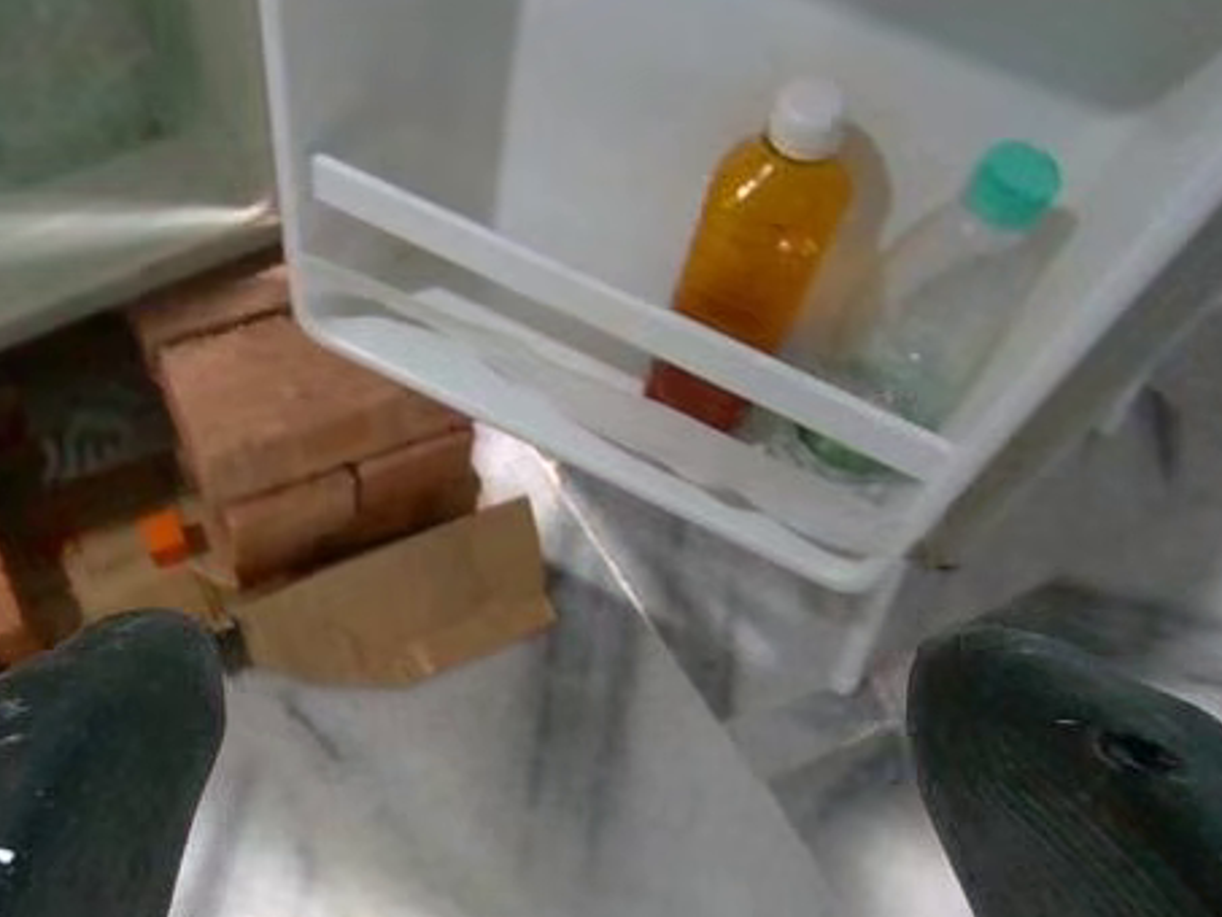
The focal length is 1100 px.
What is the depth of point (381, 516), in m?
0.809
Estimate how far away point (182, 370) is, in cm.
70.8
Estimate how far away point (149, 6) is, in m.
0.643
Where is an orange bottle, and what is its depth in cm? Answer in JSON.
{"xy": [775, 203], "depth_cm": 45.5}
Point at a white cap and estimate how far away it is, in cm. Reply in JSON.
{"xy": [805, 122], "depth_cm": 43.4}
